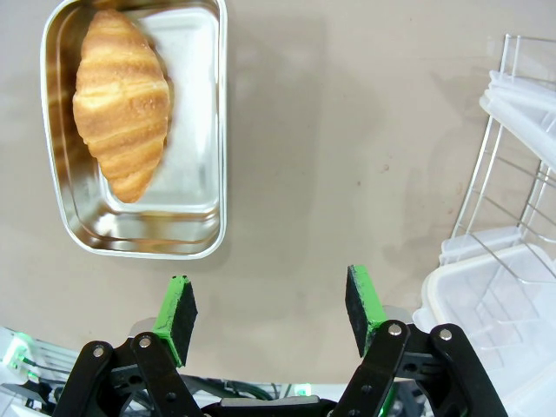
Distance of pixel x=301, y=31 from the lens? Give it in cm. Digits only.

20.1

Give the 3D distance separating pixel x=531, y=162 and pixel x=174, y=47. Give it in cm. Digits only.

34.6

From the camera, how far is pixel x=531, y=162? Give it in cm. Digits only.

24.7

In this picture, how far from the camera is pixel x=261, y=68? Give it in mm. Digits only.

213

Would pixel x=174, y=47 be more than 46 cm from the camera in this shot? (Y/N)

N.

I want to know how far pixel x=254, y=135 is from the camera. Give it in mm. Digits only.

236

